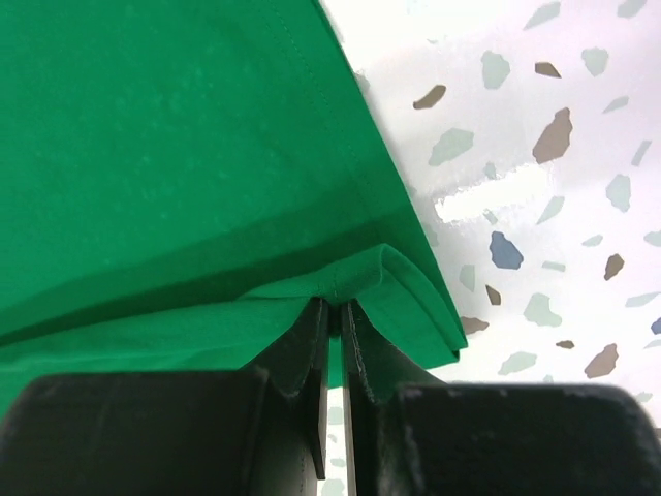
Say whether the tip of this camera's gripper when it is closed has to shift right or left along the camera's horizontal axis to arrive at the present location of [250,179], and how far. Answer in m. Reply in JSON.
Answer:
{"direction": "left", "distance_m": 0.039}

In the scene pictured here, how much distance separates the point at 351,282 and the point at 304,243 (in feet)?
0.15

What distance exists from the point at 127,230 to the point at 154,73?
3.04 inches

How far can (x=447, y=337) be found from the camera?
0.20m

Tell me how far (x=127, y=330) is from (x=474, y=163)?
19.6 cm

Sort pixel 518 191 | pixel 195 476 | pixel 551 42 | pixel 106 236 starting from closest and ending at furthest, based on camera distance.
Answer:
1. pixel 195 476
2. pixel 551 42
3. pixel 518 191
4. pixel 106 236

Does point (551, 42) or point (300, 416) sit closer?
point (300, 416)

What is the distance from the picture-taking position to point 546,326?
201mm

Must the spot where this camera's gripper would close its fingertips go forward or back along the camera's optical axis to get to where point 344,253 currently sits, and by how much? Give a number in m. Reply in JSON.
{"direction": "forward", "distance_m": 0.045}

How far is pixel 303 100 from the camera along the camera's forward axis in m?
0.17

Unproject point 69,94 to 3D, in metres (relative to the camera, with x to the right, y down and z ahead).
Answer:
(-0.122, -0.072, 0.182)

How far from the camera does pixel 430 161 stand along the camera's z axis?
176 millimetres

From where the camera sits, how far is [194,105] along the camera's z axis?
177mm

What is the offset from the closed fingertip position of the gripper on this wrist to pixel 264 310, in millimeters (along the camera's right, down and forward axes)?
(-34, 9, 48)

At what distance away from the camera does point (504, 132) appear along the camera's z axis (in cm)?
16.8

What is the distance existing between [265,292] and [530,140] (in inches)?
5.30

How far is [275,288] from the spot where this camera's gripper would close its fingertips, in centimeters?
5.1

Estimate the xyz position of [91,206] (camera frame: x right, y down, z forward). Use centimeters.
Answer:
(-12.4, -2.4, 20.2)

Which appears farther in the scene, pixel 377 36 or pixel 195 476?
pixel 377 36

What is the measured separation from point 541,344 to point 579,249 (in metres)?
0.05

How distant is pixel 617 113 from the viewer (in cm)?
16.0

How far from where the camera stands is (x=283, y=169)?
18.2 centimetres

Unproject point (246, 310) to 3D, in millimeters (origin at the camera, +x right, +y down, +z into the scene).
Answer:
(-45, 27, 199)

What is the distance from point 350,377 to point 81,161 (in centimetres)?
18.5

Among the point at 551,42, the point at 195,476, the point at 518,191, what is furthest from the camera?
the point at 518,191

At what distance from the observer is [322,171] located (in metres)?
0.18

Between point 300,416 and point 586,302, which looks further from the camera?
point 586,302
